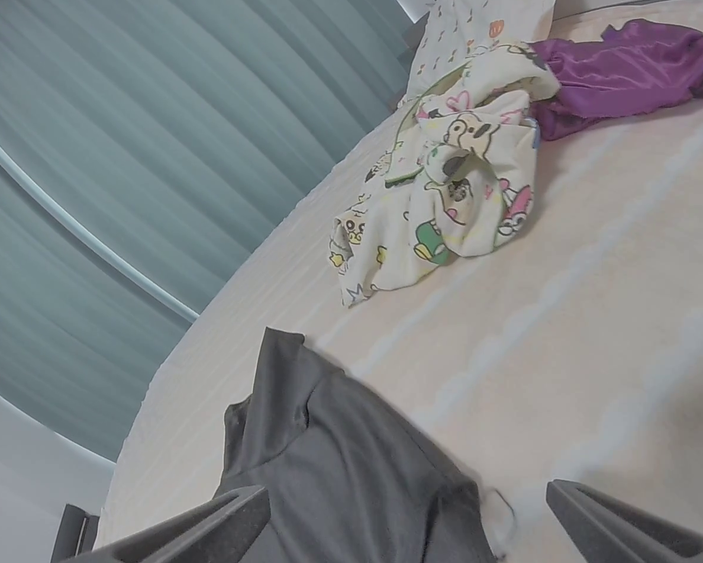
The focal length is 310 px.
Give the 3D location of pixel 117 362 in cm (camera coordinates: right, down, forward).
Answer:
(-141.6, 41.8, 158.4)

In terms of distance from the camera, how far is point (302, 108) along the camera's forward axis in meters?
1.35

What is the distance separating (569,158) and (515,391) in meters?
0.22

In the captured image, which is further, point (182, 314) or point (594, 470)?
point (182, 314)

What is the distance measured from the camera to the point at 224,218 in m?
1.46

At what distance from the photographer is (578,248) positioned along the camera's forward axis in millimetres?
162

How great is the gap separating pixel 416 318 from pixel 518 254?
0.09 metres

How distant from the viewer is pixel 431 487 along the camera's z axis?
0.390 feet

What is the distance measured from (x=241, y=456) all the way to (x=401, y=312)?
204mm

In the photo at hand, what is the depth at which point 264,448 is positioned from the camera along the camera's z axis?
23.7cm

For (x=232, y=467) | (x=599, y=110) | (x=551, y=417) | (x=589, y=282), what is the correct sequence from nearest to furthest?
(x=551, y=417) → (x=589, y=282) → (x=599, y=110) → (x=232, y=467)

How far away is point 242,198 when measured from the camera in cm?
144.2

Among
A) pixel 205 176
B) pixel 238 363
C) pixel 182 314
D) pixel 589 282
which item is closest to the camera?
pixel 589 282

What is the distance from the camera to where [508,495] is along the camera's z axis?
10.1 centimetres

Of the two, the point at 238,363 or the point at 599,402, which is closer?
the point at 599,402

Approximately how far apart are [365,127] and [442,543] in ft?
5.21

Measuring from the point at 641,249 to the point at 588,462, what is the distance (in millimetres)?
123

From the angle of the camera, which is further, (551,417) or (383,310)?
(383,310)

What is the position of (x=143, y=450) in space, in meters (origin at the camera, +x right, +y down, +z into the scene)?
(-0.570, 0.413, 0.664)

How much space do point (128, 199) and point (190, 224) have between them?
1.091 feet

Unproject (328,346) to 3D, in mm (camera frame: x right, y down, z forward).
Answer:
(-24, 63, 297)

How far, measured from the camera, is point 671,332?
0.09 meters

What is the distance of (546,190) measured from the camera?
220 mm
